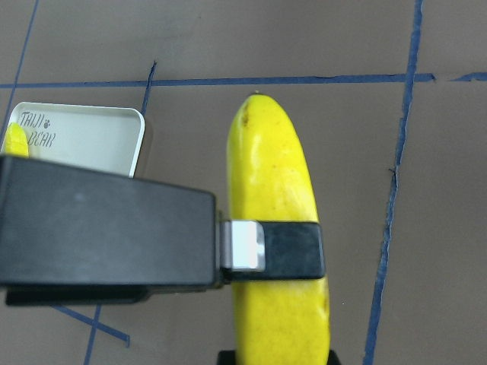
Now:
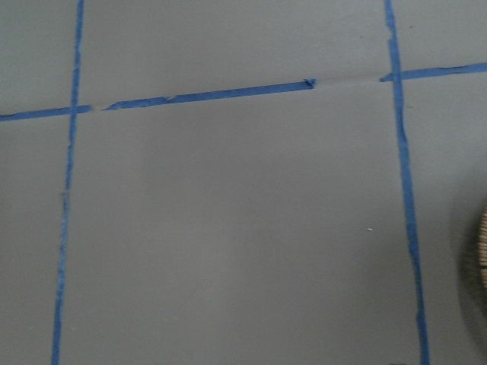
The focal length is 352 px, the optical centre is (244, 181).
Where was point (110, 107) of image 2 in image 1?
[461, 78]
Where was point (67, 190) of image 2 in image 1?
[397, 166]
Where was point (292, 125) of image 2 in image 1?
out of view
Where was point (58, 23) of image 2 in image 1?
out of view
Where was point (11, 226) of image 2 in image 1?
[324, 194]
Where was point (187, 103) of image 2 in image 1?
out of view
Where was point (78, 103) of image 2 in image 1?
[417, 71]
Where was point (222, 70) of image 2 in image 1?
out of view
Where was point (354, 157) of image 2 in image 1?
out of view
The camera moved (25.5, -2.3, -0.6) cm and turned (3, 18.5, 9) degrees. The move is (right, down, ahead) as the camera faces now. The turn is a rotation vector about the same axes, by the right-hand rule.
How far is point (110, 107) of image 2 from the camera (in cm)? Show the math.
In image 1: (461, 78)
Lens distortion: small
Corrected for the turn = (461, 78) rotated by (-3, -18.5, -9) degrees = (311, 89)
Shift in x = 311 - 110 = 201 px
Pixels from centre = 311 - 244 = 67 px
Depth = (focal length * move right - pixels from centre * move ahead) / shift = (352 * 25.5 - 67 * (-0.6)) / 201 = (8976 - (-40.2)) / 201 = 9016.2 / 201 = 44.9 cm
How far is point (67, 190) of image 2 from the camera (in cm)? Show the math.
In image 1: (397, 166)
Lens distortion: small
Corrected for the turn = (397, 166) rotated by (-3, -18.5, -9) degrees = (273, 172)
Shift in x = 273 - 67 = 206 px
Pixels from centre = 273 - 244 = 29 px
Depth = (focal length * move right - pixels from centre * move ahead) / shift = (352 * 25.5 - 29 * (-0.6)) / 206 = (8976 - (-17.4)) / 206 = 8993.4 / 206 = 43.7 cm
